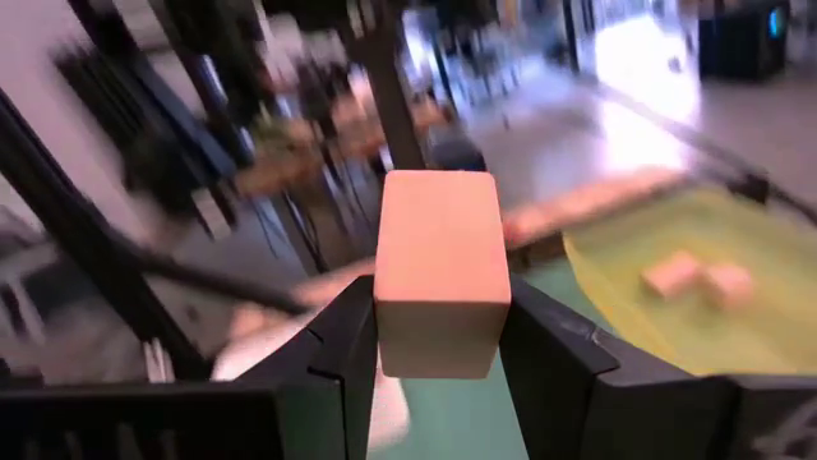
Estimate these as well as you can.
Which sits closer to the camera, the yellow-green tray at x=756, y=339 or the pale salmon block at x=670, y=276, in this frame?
The yellow-green tray.
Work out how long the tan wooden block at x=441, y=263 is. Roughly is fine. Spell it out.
Six centimetres.
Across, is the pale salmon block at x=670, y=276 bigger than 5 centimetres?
No.
